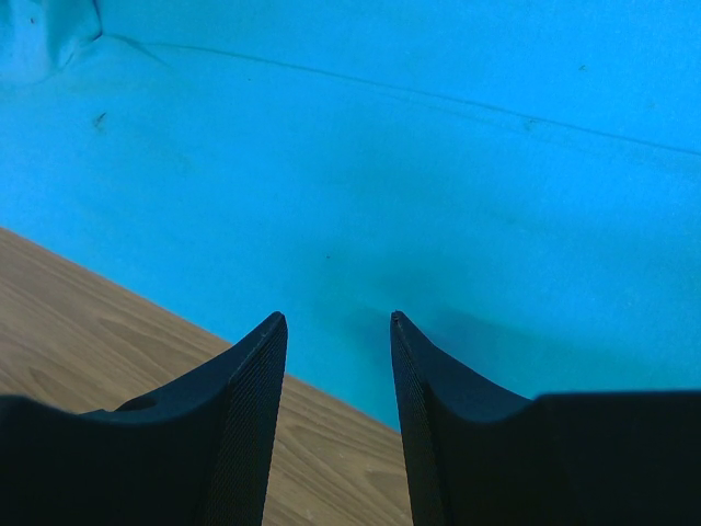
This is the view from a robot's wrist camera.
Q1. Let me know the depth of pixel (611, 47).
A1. 0.143 m

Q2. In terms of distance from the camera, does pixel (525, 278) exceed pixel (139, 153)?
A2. Nope

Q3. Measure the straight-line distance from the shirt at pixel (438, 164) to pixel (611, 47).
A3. 0.068 m

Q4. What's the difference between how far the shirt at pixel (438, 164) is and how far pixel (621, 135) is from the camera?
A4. 0.025 m

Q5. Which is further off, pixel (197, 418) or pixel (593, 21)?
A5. Pixel (593, 21)

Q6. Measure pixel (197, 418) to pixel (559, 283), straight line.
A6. 0.137 m

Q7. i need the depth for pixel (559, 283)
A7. 0.159 m

